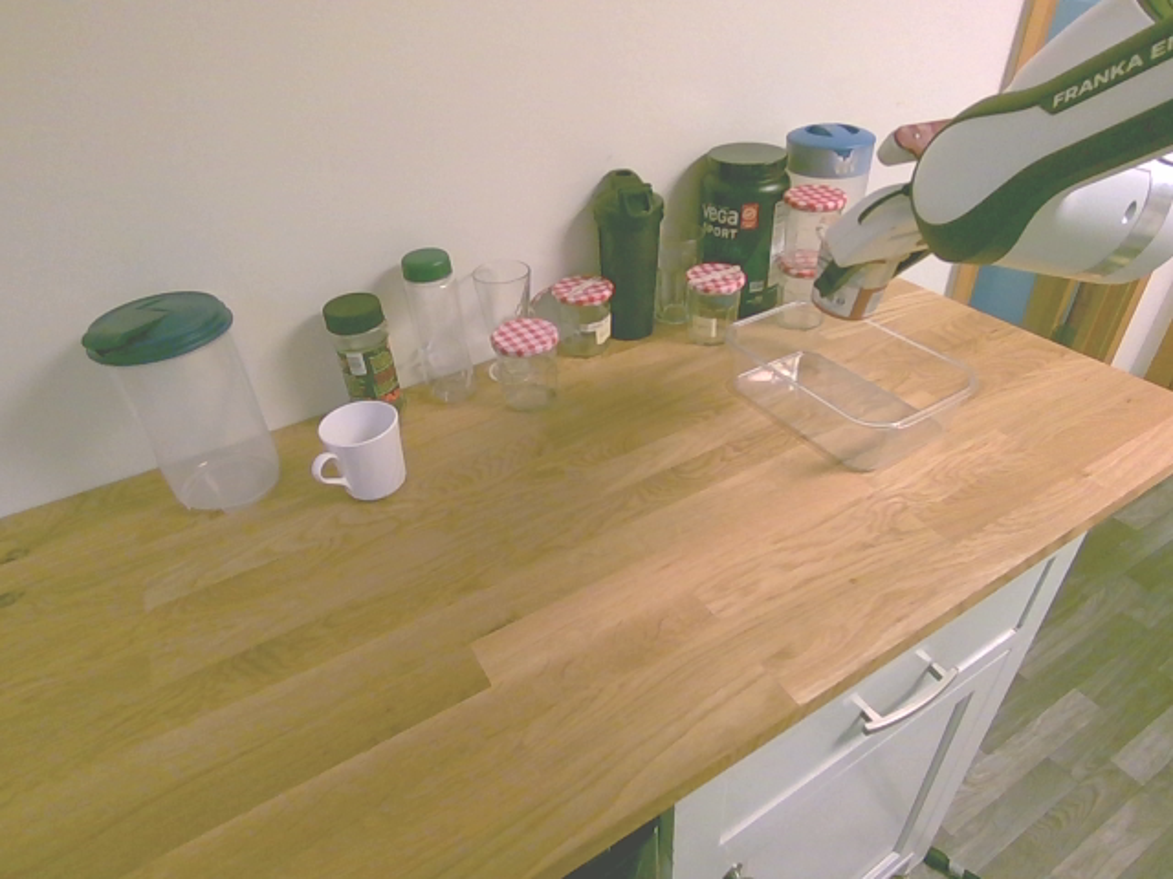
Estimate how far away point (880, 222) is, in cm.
58.9
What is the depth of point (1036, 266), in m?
0.477
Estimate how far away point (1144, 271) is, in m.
0.482
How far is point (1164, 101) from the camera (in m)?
0.348
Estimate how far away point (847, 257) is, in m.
0.624
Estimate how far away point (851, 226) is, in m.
0.611
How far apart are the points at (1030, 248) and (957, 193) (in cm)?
6.1
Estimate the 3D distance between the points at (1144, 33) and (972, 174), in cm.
9.8
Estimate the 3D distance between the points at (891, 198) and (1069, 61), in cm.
13.8
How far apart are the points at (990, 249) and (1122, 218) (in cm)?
8.0
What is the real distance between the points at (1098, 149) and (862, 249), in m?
0.240
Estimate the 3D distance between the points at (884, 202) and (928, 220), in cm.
11.4
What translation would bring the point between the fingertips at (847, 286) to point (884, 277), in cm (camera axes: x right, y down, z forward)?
3.6, -0.8, -0.9
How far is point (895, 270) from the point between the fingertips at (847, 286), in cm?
4.9
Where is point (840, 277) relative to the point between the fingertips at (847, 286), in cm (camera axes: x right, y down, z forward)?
-2.8, 0.3, -5.8
